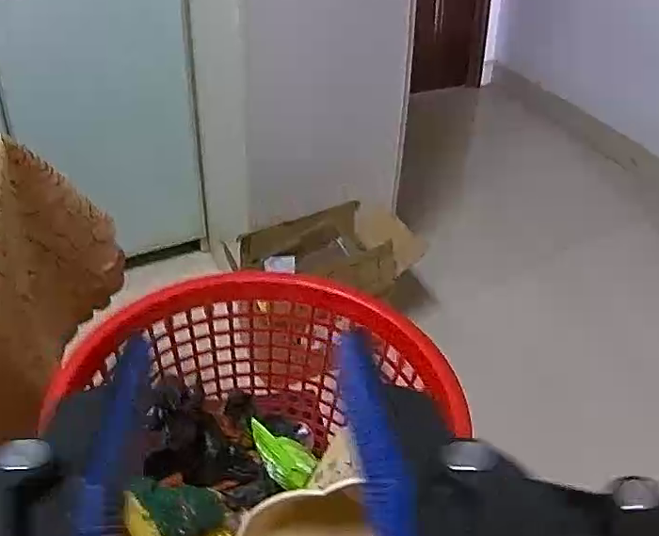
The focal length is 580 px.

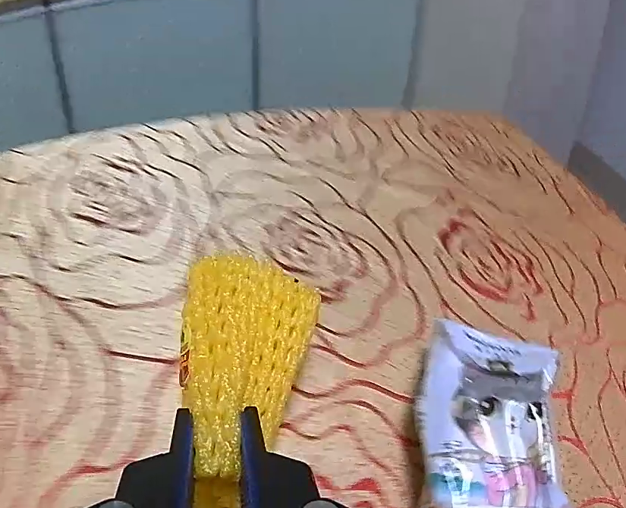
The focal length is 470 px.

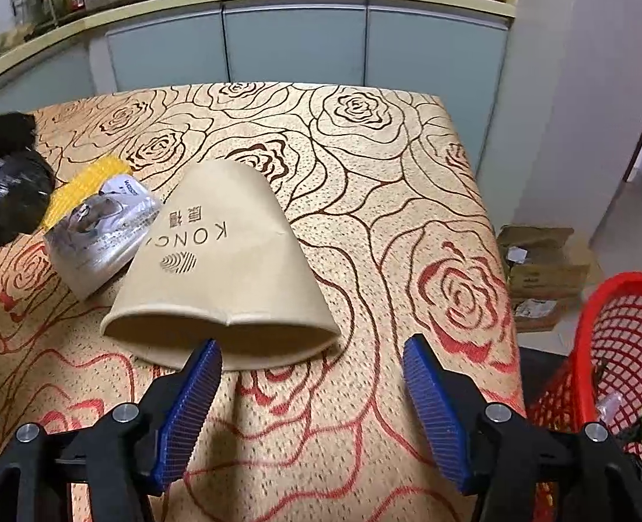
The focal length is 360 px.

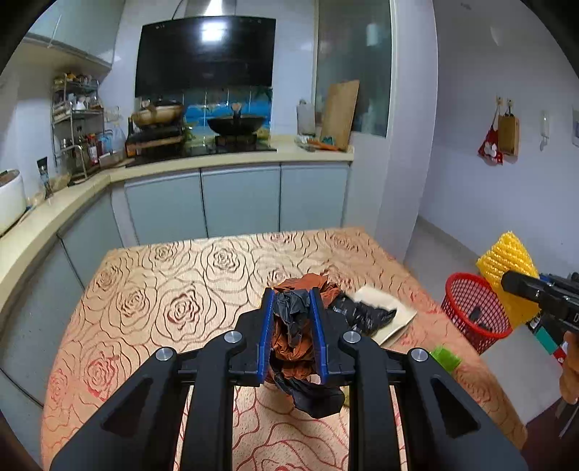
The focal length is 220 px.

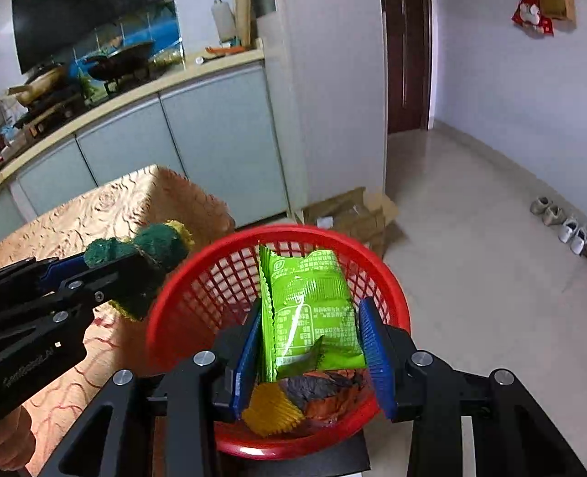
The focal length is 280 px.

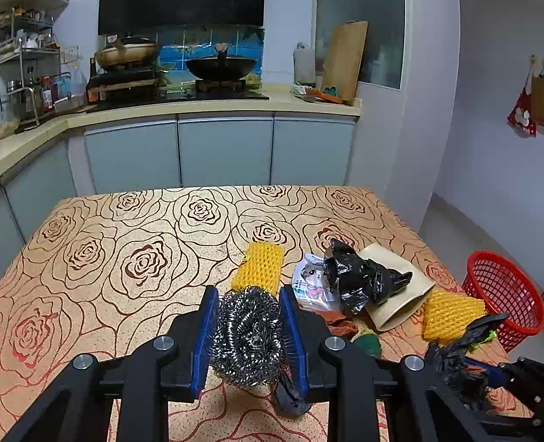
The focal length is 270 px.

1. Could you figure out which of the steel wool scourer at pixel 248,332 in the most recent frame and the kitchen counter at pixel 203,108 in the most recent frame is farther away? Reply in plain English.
Of the steel wool scourer at pixel 248,332 in the most recent frame and the kitchen counter at pixel 203,108 in the most recent frame, the one sitting further away is the kitchen counter.
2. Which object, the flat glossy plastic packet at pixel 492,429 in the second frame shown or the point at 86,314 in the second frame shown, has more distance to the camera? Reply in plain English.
For the flat glossy plastic packet at pixel 492,429 in the second frame shown versus the point at 86,314 in the second frame shown, the deeper object is the point at 86,314 in the second frame shown.
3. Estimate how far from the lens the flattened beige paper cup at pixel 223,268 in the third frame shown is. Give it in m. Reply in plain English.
Along the camera's viewing axis, the flattened beige paper cup at pixel 223,268 in the third frame shown is 0.12m out.
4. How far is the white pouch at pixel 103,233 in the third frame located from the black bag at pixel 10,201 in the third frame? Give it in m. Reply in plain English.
Taking depth into account, the white pouch at pixel 103,233 in the third frame and the black bag at pixel 10,201 in the third frame are 0.08m apart.
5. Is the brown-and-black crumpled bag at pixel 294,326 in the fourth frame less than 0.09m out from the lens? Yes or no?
No.
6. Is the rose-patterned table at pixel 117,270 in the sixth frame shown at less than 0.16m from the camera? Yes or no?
No.
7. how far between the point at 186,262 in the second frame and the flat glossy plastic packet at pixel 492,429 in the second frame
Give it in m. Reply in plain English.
The segment joining the point at 186,262 in the second frame and the flat glossy plastic packet at pixel 492,429 in the second frame has a length of 0.15m.
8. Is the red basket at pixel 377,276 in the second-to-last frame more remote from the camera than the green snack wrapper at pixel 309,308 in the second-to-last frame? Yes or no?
Yes.
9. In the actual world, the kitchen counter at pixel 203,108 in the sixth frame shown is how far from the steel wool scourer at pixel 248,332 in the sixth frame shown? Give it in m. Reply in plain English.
Measured point to point, the kitchen counter at pixel 203,108 in the sixth frame shown and the steel wool scourer at pixel 248,332 in the sixth frame shown are 0.92m apart.
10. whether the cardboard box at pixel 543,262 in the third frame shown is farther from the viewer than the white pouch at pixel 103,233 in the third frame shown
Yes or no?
Yes.
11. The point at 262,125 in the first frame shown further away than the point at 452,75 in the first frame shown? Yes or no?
No.
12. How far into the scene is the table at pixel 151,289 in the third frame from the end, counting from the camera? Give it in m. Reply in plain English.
The estimated depth of the table at pixel 151,289 in the third frame from the end from the camera is 0.33m.
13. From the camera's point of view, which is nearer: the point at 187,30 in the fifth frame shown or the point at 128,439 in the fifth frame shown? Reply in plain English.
Comparing the point at 187,30 in the fifth frame shown and the point at 128,439 in the fifth frame shown, the smaller distance from the camera belongs to the point at 128,439 in the fifth frame shown.
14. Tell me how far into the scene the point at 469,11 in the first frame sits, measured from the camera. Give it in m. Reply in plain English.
Along the camera's viewing axis, the point at 469,11 in the first frame is 2.05m out.
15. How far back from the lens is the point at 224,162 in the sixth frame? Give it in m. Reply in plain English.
The photo places the point at 224,162 in the sixth frame at a depth of 1.00m.
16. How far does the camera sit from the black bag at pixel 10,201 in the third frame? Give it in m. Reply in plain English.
The photo places the black bag at pixel 10,201 in the third frame at a depth of 0.09m.
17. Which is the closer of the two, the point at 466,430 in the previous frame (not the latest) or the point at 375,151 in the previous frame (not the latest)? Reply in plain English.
Measured from the camera, the closer of the point at 466,430 in the previous frame (not the latest) and the point at 375,151 in the previous frame (not the latest) is the point at 466,430 in the previous frame (not the latest).
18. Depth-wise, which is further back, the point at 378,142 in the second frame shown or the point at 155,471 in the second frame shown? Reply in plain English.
Between the point at 155,471 in the second frame shown and the point at 378,142 in the second frame shown, the one that lies farther from the camera is the point at 378,142 in the second frame shown.
